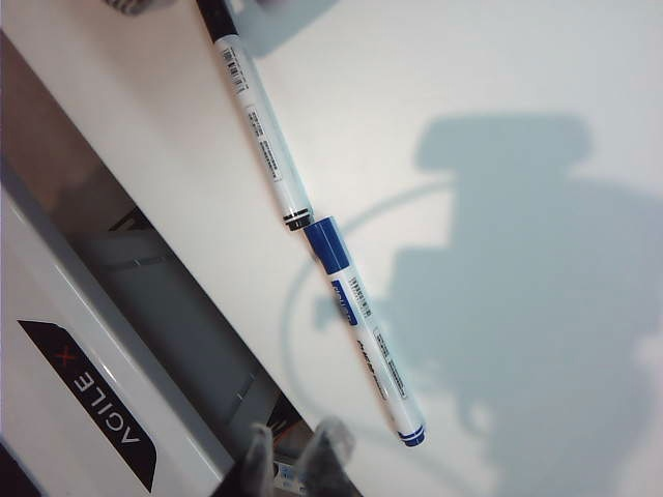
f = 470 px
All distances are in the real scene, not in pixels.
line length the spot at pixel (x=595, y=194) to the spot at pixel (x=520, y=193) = 3.8 centimetres
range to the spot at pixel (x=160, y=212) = 29.6 centimetres
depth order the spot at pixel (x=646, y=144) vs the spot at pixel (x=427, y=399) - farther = the spot at pixel (x=427, y=399)
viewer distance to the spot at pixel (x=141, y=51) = 28.2 centimetres
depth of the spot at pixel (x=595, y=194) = 25.3 centimetres
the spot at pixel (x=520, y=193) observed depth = 25.9 centimetres
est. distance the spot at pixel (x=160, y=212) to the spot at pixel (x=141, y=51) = 9.6 centimetres
